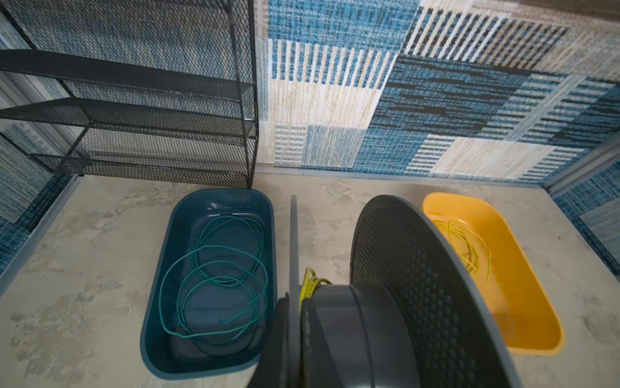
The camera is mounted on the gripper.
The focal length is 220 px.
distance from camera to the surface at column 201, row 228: 40.4 cm
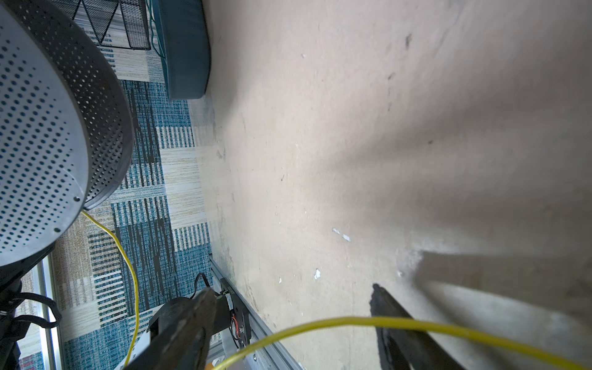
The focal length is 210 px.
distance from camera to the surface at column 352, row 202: 12.3 cm
